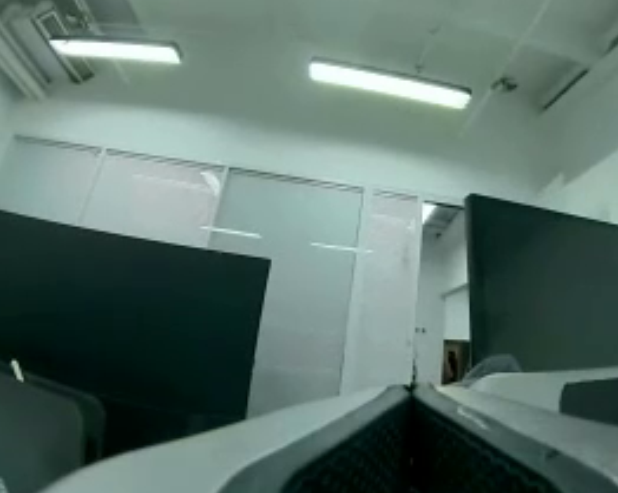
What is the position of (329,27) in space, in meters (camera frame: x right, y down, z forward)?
(0.103, -1.944, 2.844)

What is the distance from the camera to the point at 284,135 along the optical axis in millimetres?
3084

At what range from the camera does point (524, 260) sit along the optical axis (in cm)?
20.4

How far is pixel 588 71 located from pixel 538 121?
2.673 feet

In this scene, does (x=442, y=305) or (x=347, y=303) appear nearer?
(x=347, y=303)

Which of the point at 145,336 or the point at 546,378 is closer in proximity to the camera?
the point at 546,378

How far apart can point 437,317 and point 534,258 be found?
6.29 m

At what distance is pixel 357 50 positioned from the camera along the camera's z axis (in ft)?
10.07

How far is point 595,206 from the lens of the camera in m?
2.05

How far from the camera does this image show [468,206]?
0.724 feet

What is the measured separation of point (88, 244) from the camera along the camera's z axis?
1.810ft

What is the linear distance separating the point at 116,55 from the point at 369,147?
2.20 metres

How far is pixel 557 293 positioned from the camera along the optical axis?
0.20 metres

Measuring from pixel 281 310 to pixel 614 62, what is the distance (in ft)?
11.15

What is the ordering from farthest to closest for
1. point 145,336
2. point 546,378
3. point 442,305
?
point 442,305 > point 145,336 > point 546,378

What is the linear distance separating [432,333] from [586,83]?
4704mm

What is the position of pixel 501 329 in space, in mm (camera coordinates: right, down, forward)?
(111, 52, 189)

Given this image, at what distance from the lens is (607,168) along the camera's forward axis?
1.93m

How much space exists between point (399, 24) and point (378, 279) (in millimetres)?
2179

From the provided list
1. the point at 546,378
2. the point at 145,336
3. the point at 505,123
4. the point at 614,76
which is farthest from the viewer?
the point at 505,123

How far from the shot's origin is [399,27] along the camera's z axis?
266.2 cm

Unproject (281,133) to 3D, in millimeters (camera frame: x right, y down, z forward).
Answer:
(-261, -991, 3091)
